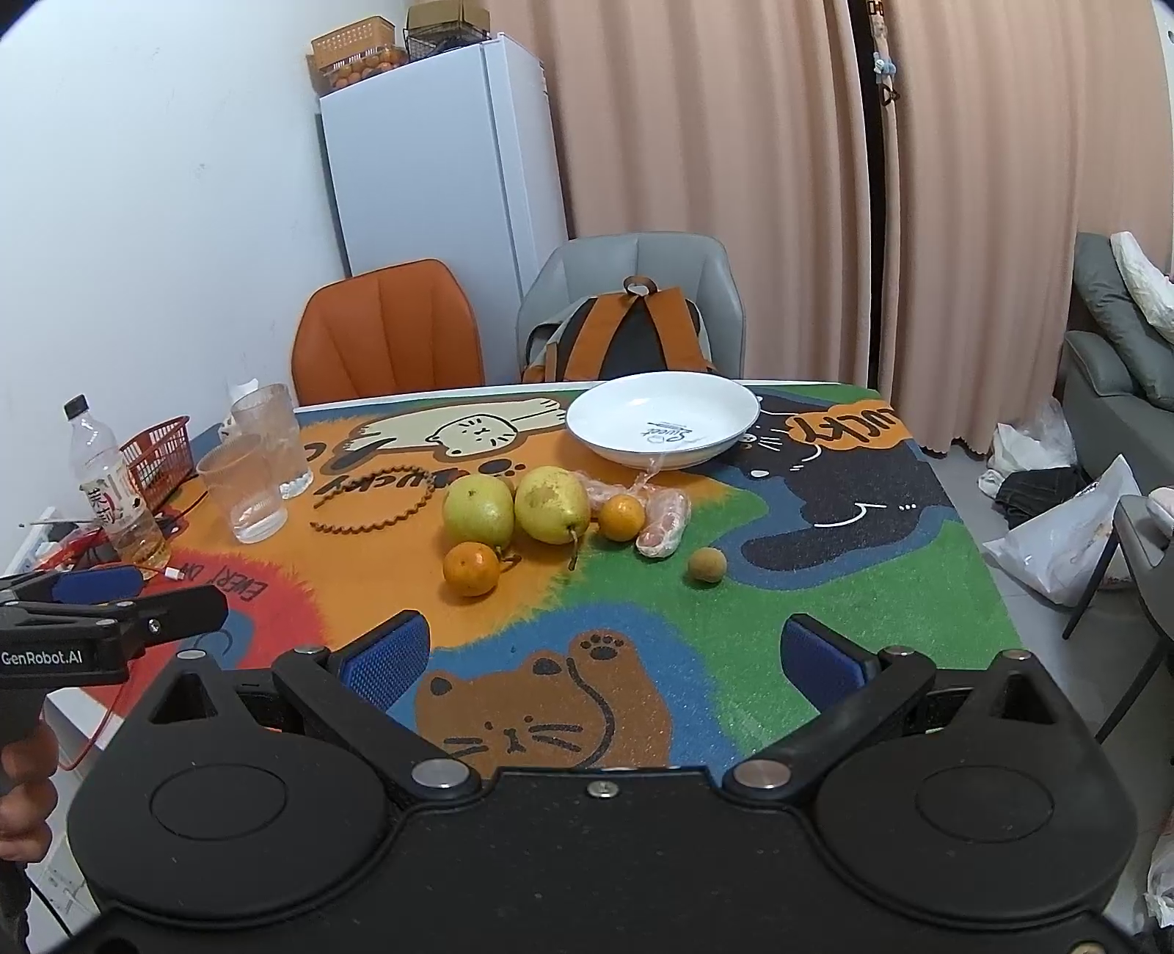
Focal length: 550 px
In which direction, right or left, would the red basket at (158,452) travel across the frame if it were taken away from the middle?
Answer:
left
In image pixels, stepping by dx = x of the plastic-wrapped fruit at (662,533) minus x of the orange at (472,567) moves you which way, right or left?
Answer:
right
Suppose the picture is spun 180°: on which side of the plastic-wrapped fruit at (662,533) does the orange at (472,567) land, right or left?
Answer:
right
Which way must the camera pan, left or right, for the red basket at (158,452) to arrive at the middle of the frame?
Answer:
left
